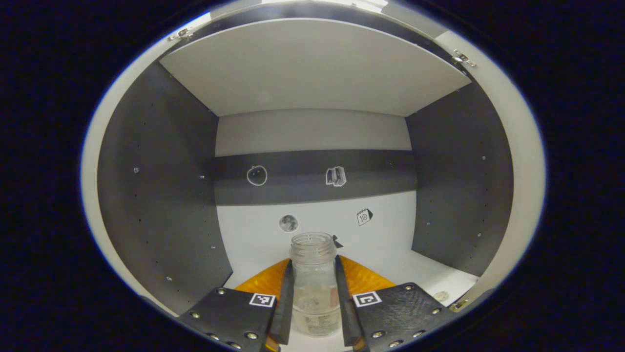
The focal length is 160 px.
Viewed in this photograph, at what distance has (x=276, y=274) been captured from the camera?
11.4 centimetres

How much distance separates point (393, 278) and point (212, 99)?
60.8 centimetres

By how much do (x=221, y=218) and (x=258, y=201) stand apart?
10.3 cm

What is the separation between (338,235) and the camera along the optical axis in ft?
1.086

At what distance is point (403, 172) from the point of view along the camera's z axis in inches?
14.11

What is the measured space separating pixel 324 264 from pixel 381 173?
29.9cm

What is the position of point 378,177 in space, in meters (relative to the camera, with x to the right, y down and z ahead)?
(0.158, -0.002, 0.349)

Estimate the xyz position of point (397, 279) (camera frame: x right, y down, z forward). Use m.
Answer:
(0.204, 0.272, 0.255)

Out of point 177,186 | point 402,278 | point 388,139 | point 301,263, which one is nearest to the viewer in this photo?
point 301,263

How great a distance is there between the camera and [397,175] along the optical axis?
356 mm

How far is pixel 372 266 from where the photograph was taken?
13.33 inches

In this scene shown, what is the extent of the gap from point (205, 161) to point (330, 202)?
0.287 m

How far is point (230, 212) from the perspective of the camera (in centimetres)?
30.5

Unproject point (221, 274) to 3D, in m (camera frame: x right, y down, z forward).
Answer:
(-0.201, 0.241, 0.241)

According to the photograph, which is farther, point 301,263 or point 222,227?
point 222,227

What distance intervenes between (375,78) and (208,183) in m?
0.405

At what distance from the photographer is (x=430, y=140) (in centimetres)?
29.1

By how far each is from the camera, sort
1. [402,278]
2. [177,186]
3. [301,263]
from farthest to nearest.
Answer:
[402,278] > [177,186] > [301,263]

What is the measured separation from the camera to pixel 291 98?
0.284m

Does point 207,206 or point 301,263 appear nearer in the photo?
point 301,263

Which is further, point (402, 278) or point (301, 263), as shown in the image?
point (402, 278)

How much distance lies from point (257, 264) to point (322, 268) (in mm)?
278

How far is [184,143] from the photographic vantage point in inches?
7.61
